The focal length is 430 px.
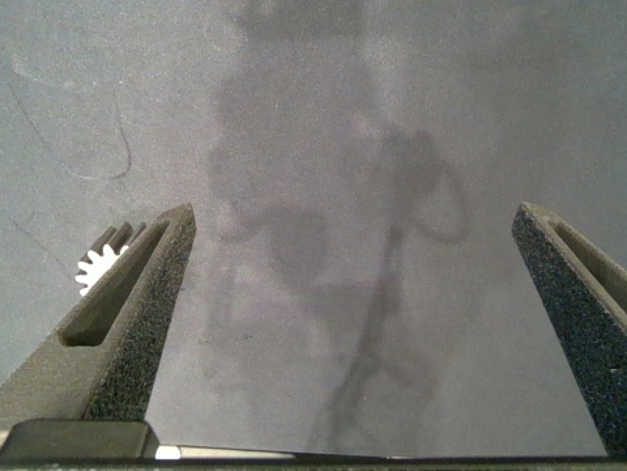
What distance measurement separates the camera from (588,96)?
0.753 ft

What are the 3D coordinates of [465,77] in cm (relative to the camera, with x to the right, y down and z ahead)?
(8.0, -8.3, 22.3)

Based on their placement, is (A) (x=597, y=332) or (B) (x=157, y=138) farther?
(B) (x=157, y=138)

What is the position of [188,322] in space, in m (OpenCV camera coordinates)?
(-0.085, 0.060, 0.290)

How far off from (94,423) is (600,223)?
0.975 feet

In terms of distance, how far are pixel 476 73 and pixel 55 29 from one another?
0.213 m

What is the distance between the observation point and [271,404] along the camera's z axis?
1.082ft

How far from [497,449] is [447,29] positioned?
34.0 cm

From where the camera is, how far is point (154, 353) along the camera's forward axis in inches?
3.74

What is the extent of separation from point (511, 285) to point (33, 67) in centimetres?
30.8

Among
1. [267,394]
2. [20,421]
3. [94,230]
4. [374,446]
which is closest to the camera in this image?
[20,421]

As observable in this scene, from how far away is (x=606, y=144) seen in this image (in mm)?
242

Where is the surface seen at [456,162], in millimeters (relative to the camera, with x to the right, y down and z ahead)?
(82, -42, 244)

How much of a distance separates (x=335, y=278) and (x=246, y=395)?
12.4cm

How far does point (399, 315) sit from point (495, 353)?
0.278 ft

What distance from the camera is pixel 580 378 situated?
94 millimetres

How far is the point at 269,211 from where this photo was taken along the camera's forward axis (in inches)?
10.01

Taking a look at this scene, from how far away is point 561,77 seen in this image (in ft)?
0.736

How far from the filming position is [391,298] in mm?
287

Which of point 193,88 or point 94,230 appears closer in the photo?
point 193,88

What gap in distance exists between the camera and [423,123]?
0.765ft

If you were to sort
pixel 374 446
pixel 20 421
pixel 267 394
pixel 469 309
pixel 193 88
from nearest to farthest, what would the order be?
1. pixel 20 421
2. pixel 193 88
3. pixel 469 309
4. pixel 267 394
5. pixel 374 446

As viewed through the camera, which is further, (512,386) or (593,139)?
(512,386)
